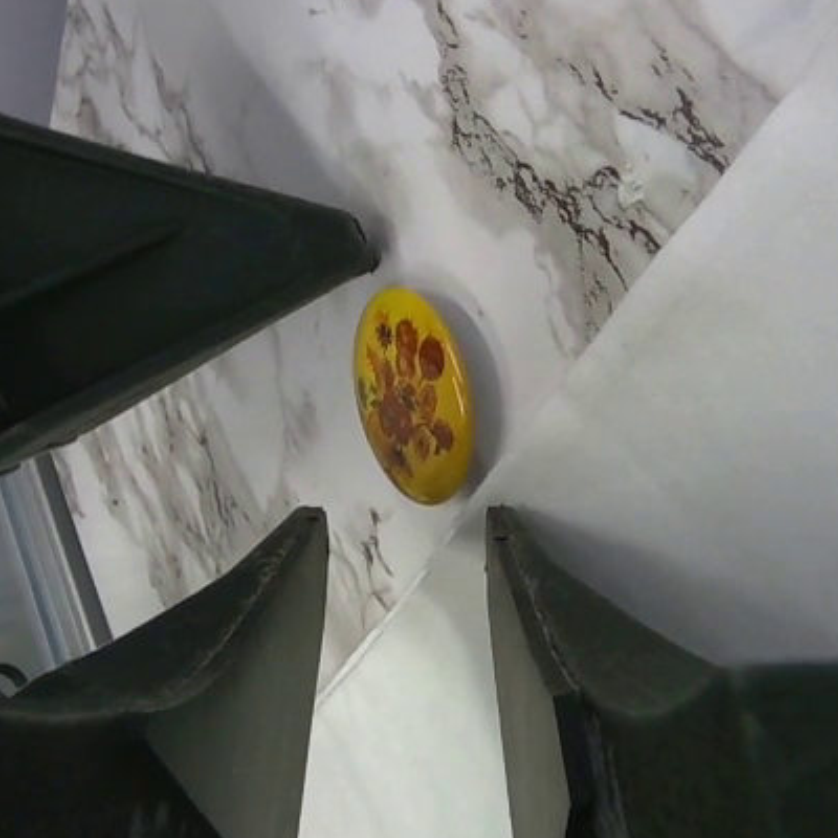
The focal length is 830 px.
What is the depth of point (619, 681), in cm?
7.1
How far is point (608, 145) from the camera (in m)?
0.12
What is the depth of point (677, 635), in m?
0.13
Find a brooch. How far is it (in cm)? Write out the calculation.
Position in the image: (411, 394)
Edge pixels: (402, 288), (423, 503)
Size in the image = sqrt((423 - 402)^2 + (503 - 288)^2) = 216 px
True size ≈ 4.2 cm
Distance = focal length * true size / size in the image = 830 * 4.2 / 216 = 16.1 cm
